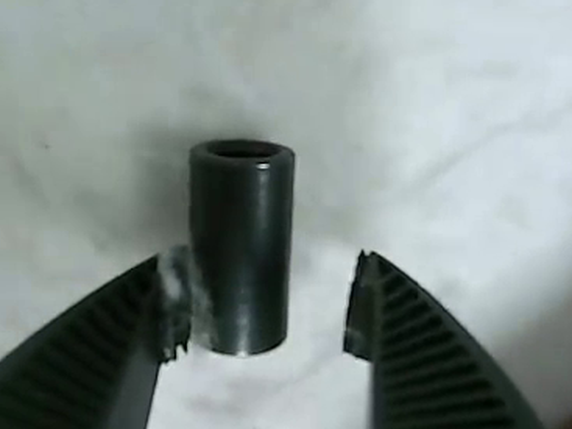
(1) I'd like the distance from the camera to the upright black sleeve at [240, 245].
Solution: The upright black sleeve at [240, 245] appears at a camera distance of 11.9 cm.
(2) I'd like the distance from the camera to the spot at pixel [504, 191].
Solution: The spot at pixel [504, 191] appears at a camera distance of 15.2 cm.
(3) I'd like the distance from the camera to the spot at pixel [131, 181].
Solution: The spot at pixel [131, 181] appears at a camera distance of 13.6 cm.
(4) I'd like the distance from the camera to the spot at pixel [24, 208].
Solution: The spot at pixel [24, 208] appears at a camera distance of 13.3 cm.
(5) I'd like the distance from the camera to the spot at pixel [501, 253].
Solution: The spot at pixel [501, 253] appears at a camera distance of 15.7 cm.
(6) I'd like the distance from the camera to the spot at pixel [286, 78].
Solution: The spot at pixel [286, 78] appears at a camera distance of 13.6 cm.
